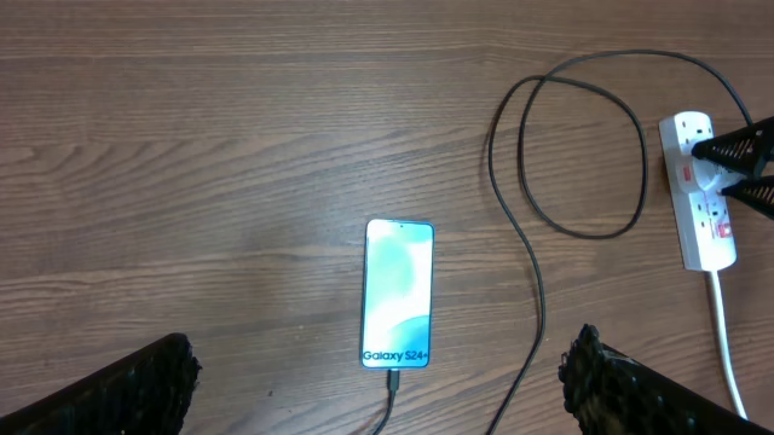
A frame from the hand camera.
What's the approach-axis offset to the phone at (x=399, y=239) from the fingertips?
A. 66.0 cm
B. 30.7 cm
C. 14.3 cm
B
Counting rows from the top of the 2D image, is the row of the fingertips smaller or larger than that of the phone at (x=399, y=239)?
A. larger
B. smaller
A
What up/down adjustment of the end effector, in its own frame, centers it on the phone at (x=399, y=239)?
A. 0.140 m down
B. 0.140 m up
A
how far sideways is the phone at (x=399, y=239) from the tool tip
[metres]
0.013 m right.
